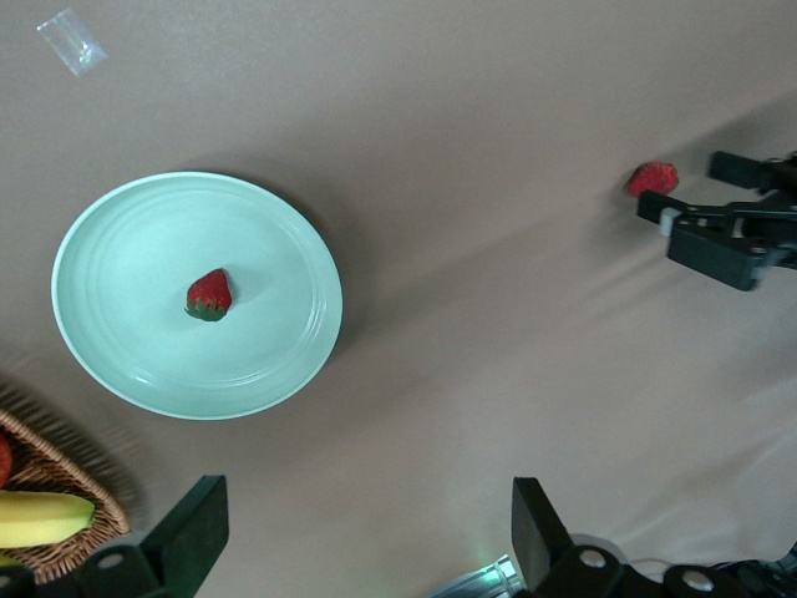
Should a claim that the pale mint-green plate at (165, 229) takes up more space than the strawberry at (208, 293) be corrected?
no
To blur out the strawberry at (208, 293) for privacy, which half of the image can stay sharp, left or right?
right
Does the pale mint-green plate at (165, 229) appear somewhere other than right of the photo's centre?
yes
